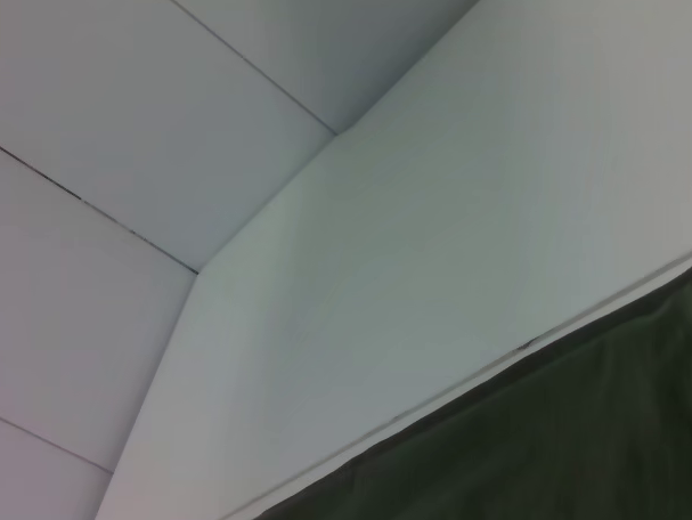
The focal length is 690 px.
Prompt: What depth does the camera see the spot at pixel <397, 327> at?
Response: 53.2 cm

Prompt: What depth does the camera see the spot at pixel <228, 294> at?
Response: 96.7 cm

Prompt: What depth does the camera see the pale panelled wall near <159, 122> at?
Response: 98.5 cm

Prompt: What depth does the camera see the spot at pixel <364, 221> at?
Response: 71.7 cm

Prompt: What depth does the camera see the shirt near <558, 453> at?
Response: 33.3 cm

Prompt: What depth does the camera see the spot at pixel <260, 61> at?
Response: 91.3 cm

